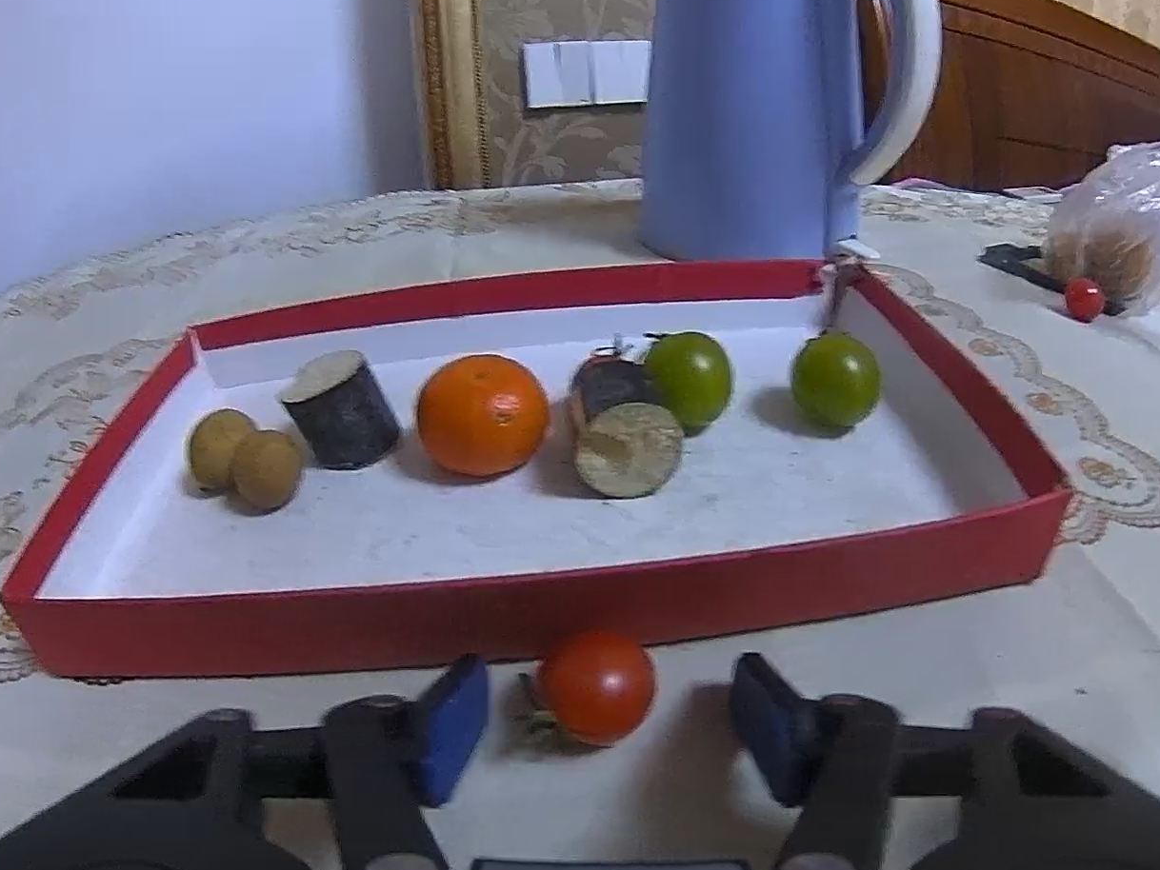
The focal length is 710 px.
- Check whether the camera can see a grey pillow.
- no
- At which pixel can you see a blue kettle, and how far away, in inches? If something is missing from the image, reply N/A.
- x=774, y=75, 14 inches
- Point to the red tray, then give the depth in inches. If something is missing from the image, reply N/A.
- x=537, y=603, 6 inches
- How much jaw opening does the red tomato at x=596, y=687 require? I need it in inches. No need to be exact. If something is missing from the image, reply N/A.
- 1 inch
